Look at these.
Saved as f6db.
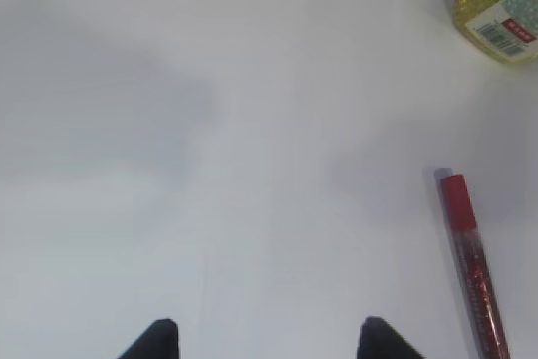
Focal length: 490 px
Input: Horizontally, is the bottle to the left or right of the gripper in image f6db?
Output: Right.
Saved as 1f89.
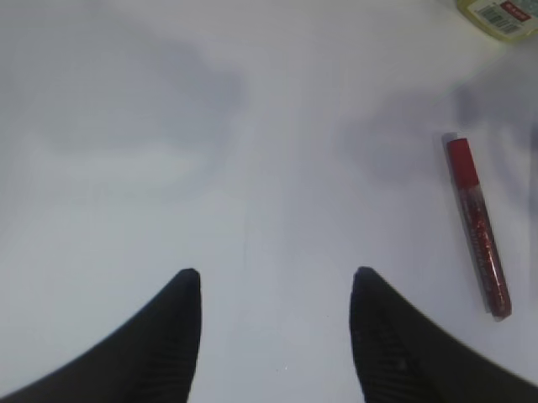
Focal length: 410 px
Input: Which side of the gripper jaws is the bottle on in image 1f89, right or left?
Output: Right.
